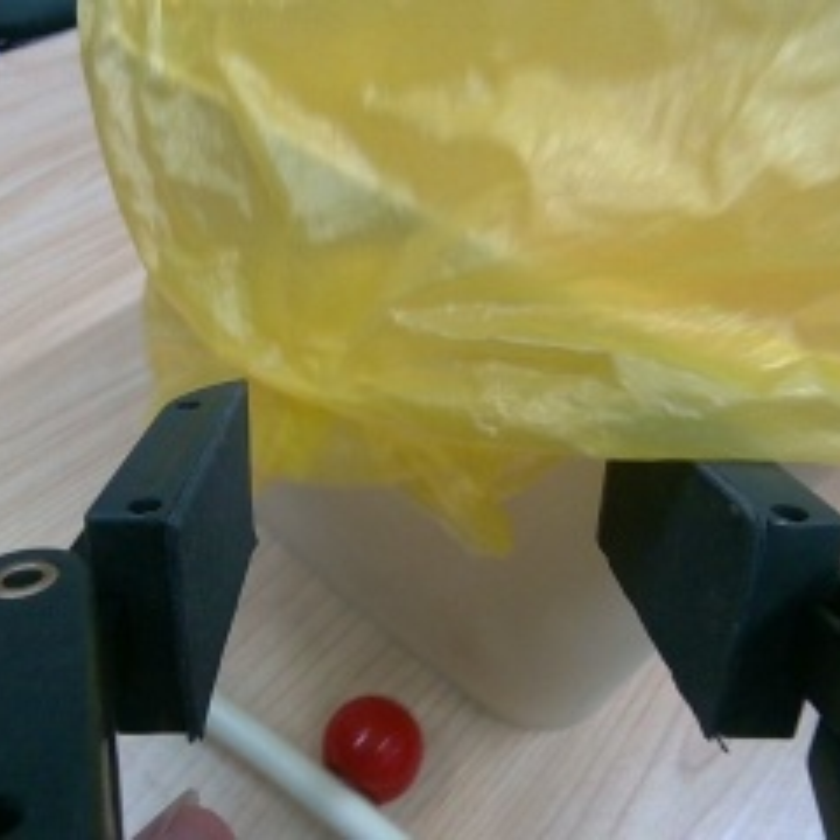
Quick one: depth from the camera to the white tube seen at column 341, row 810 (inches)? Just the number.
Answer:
6.7
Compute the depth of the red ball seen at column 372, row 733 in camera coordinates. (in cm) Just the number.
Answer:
18.0
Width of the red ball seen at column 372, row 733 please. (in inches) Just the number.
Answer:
0.9
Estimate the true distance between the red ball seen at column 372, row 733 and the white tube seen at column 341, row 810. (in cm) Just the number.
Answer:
1.8
